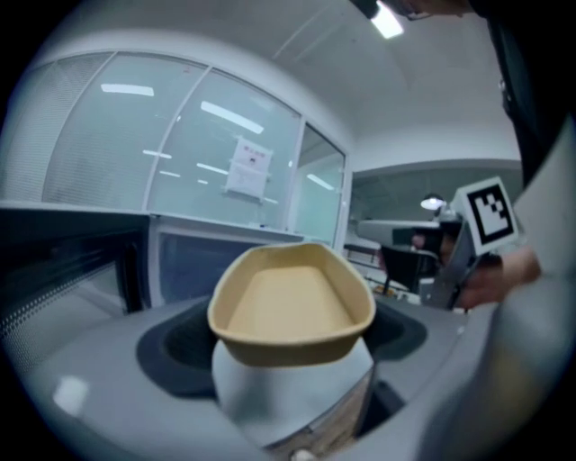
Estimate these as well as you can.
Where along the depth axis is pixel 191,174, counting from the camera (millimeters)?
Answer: 791 millimeters
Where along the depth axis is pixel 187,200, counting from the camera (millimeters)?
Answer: 803 millimeters
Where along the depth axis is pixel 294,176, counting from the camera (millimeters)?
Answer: 1283 millimeters
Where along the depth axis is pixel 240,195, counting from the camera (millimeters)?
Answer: 1024 millimeters
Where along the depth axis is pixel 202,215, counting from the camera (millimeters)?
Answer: 874 millimeters
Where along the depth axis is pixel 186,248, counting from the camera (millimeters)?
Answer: 405 millimeters
